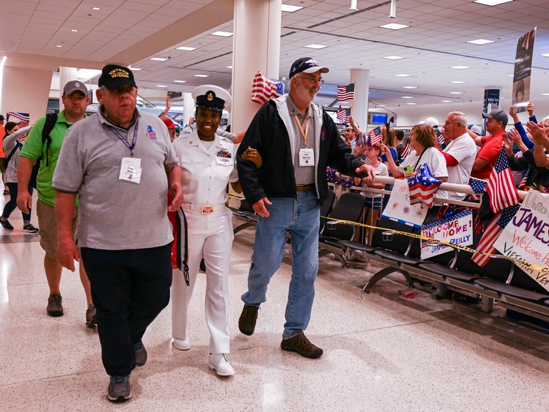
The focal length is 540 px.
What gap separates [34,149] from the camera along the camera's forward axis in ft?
11.6

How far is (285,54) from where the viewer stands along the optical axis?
16.4 metres

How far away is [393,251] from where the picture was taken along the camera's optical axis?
4900 mm

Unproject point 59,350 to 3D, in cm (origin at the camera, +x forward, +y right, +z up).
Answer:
(323, -126, -85)

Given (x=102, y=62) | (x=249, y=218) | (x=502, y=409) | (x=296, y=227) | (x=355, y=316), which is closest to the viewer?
(x=502, y=409)

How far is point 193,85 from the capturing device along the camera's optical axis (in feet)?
86.0

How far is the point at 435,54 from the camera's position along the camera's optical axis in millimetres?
15241

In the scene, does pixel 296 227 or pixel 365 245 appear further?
pixel 365 245

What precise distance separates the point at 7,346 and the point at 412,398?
2350 mm

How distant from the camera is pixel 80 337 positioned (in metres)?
3.46

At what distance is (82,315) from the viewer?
12.8 feet

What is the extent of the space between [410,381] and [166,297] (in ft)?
4.57

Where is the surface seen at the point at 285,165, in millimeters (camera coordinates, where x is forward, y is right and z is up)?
(3091, 60, 229)

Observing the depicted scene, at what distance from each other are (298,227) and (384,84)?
20.5 meters

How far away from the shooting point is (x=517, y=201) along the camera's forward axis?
3.84 m

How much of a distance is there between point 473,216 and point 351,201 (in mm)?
1531

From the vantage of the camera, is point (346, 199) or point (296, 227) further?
point (346, 199)

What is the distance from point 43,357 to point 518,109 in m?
5.46

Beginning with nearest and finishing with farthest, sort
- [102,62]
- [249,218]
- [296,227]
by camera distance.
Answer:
1. [296,227]
2. [249,218]
3. [102,62]

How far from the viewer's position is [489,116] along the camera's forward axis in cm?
519

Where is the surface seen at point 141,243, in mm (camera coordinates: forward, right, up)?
(2508, -610, -173)

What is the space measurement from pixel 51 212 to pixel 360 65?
51.7 ft

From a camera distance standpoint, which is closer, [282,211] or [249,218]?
[282,211]
